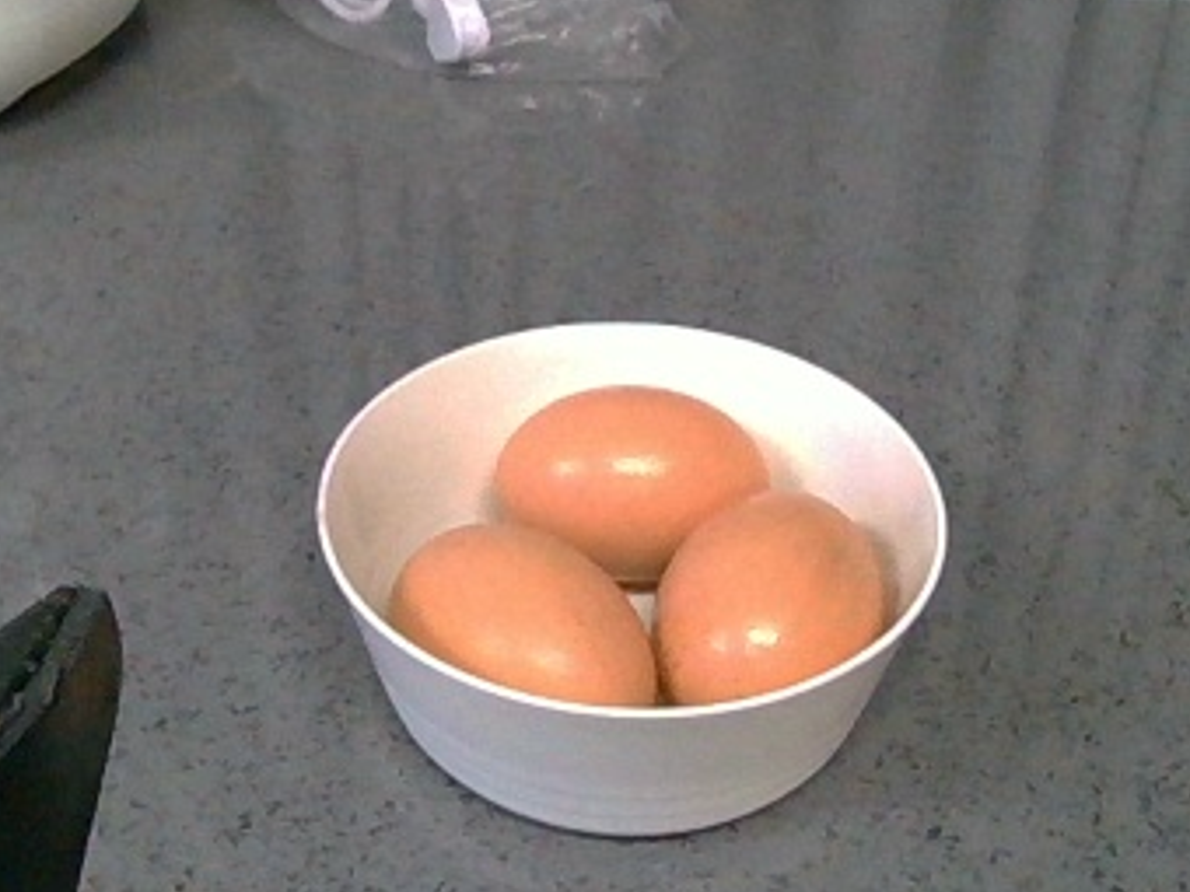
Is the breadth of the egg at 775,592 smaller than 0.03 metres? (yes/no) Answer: no
